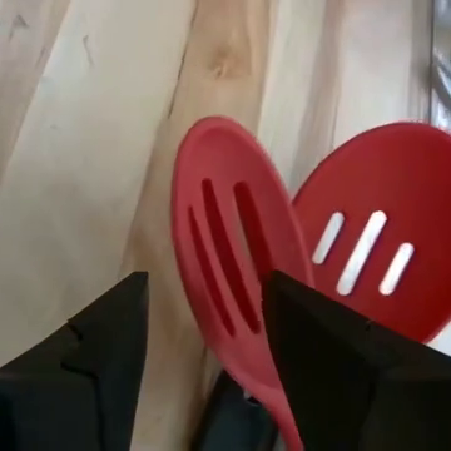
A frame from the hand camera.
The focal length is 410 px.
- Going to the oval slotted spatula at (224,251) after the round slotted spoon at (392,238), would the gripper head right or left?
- left
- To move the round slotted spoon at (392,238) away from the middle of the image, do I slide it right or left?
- right
